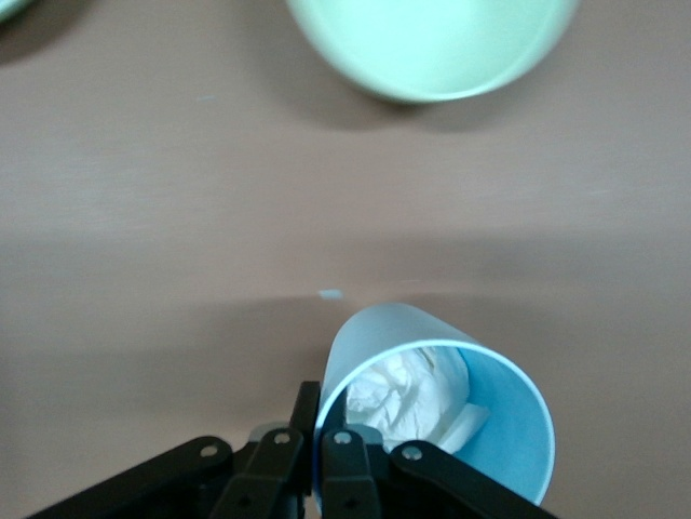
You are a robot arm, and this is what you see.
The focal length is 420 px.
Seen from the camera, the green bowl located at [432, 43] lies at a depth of 24 cm.
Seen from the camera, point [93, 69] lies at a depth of 23 cm.
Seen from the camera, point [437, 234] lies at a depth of 26 cm.
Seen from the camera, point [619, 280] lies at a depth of 28 cm.
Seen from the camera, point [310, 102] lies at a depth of 24 cm.
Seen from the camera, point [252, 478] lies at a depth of 9 cm.
